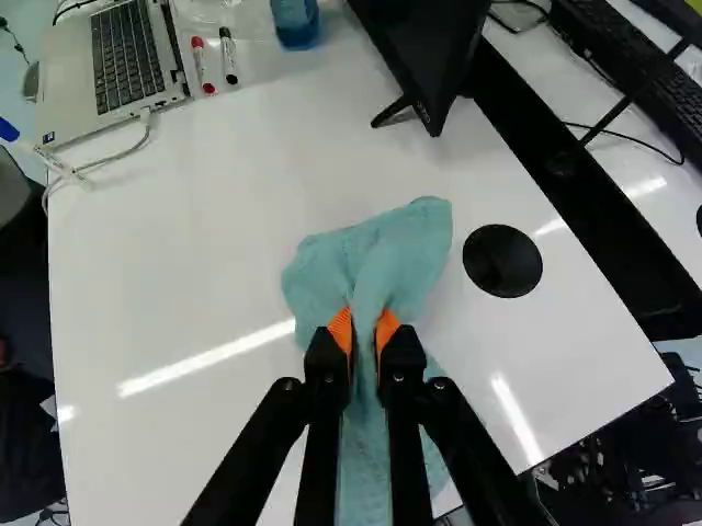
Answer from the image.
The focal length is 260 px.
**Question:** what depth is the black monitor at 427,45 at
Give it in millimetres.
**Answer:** 250 mm

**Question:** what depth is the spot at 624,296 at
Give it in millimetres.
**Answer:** 299 mm

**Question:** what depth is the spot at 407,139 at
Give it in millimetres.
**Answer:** 352 mm

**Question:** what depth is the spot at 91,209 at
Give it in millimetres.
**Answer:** 319 mm

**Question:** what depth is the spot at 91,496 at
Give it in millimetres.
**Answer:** 225 mm

